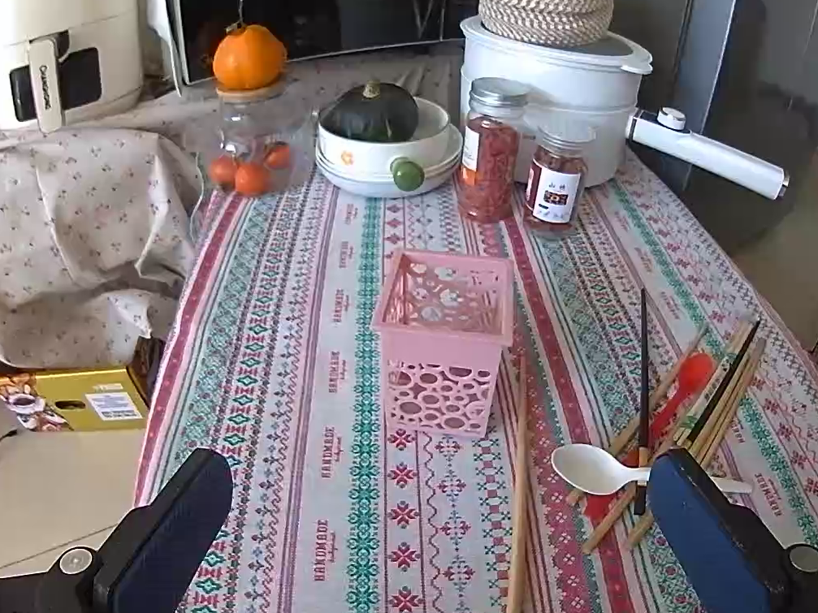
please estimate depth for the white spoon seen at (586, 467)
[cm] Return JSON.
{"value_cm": 30.4}
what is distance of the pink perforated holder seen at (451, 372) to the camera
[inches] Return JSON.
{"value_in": 11.7}
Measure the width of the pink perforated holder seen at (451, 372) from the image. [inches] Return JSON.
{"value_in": 2.7}
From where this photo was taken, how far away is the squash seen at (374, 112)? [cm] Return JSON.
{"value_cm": 51.3}
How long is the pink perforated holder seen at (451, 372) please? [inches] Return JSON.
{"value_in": 4.7}
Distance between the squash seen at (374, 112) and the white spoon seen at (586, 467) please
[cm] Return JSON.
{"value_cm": 41.7}
